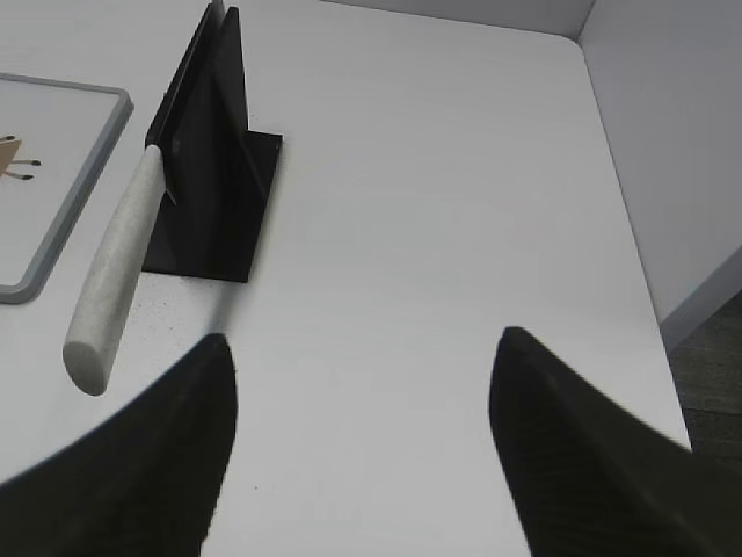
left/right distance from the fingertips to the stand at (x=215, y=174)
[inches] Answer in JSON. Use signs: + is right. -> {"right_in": -4.0}
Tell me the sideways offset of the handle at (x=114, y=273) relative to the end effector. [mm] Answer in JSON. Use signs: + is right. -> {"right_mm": -115}
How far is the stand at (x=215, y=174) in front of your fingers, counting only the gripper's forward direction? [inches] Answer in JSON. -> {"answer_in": 11.5}
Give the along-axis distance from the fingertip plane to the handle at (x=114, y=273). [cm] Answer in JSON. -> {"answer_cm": 14.2}
